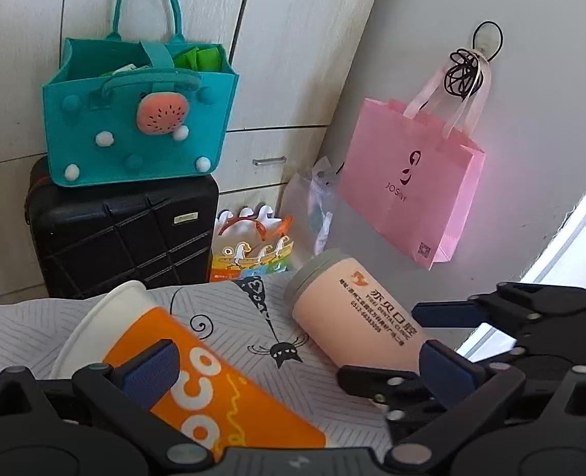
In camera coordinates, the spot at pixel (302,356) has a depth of 0.266 m.
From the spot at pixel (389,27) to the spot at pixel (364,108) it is 0.253 m.
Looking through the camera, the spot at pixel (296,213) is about 1.105 m away.
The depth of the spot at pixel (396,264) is 0.908 m.
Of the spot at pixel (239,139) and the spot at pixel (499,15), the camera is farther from the spot at pixel (239,139).
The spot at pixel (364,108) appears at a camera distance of 0.790 m.
